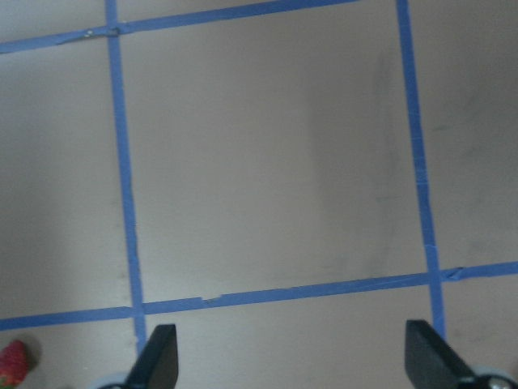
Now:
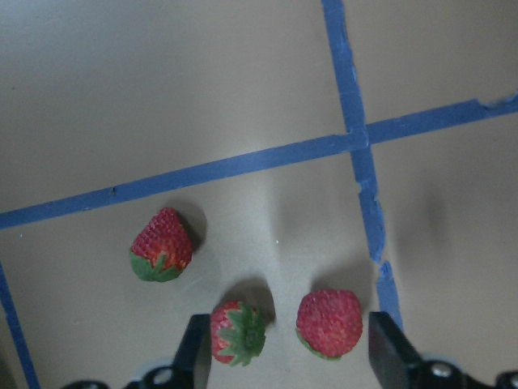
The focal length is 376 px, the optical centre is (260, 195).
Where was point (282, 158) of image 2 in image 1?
[93, 316]
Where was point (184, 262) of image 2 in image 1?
[19, 381]
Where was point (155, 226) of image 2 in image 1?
[3, 356]
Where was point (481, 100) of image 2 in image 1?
[202, 298]
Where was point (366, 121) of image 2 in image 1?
[143, 301]
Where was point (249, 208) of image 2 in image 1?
[70, 345]
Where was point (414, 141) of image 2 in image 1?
[167, 316]
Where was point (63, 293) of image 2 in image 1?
out of view
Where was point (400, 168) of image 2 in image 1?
hidden
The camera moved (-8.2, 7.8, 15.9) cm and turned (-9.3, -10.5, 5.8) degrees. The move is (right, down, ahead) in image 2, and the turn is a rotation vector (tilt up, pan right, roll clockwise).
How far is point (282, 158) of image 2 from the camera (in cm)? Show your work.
Same point in image 1: (93, 316)
Lens distortion: small
Without the rotation = (93, 316) rotated by (9.3, 10.5, -5.8) degrees = (183, 258)
Parallax in y = 258 - 158 = 100 px
Pixels from centre = 258 - 195 = 63 px
Depth = (focal length * move down - pixels from centre * move ahead) / parallax = (376 * 7.8 - 63 * 15.9) / 100 = (2932.8 - 1001.7) / 100 = 1931.1 / 100 = 19.3 cm
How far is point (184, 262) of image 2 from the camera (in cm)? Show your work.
Same point in image 1: (19, 381)
Lens distortion: small
Without the rotation = (19, 381) rotated by (9.3, 10.5, -5.8) degrees = (132, 315)
Parallax in y = 315 - 262 = 53 px
Pixels from centre = 315 - 195 = 120 px
Depth = (focal length * move down - pixels from centre * move ahead) / parallax = (376 * 7.8 - 120 * 15.9) / 53 = (2932.8 - 1908) / 53 = 1024.8 / 53 = 19.3 cm
